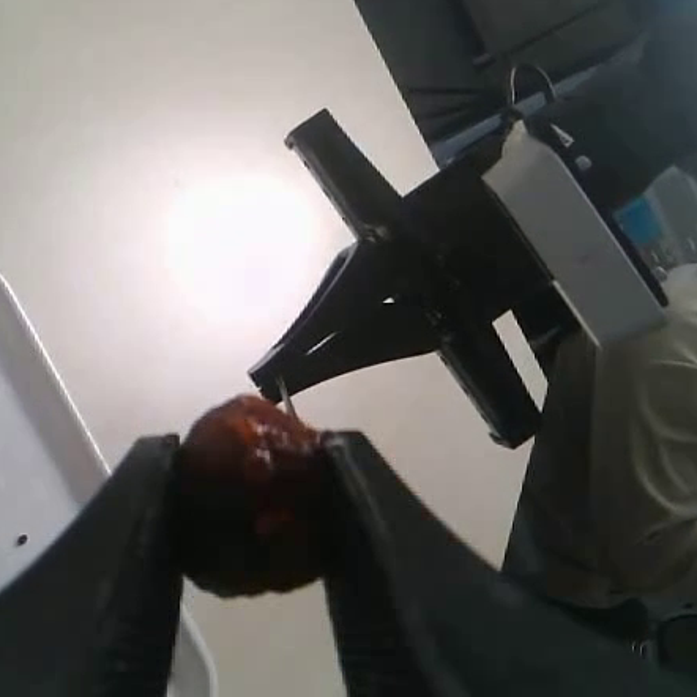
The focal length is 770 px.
**Can you tell how far the date is from the camera? Report lengths in cm. Tell me briefly.**
10.6 centimetres or so.

